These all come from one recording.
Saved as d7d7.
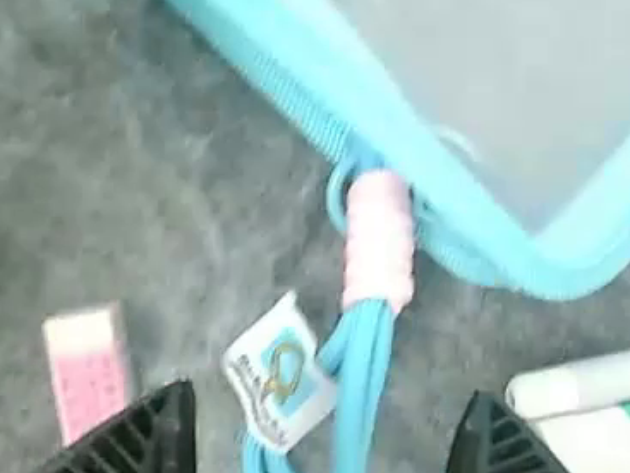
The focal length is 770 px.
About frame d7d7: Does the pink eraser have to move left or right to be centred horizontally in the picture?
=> right
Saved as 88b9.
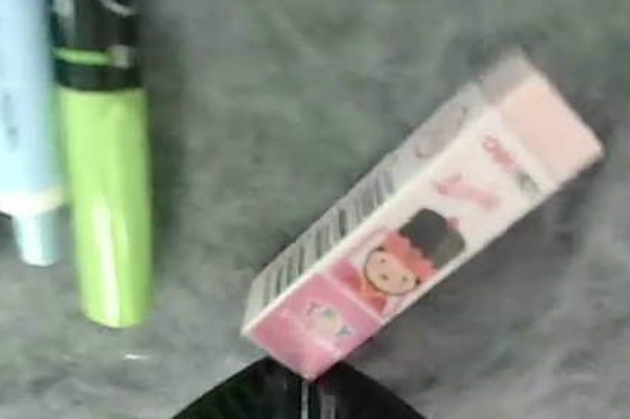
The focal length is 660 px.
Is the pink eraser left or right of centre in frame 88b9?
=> right
